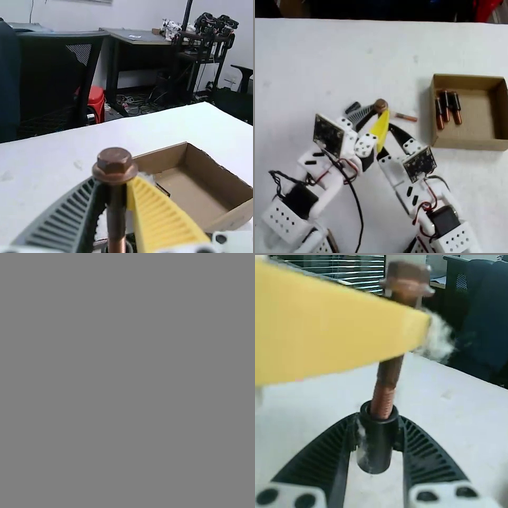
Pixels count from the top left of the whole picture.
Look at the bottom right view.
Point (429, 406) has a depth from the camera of 35 cm.
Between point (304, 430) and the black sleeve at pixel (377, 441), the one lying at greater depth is point (304, 430).
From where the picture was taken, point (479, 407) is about 36 cm away.
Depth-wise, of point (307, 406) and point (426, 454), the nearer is point (426, 454).
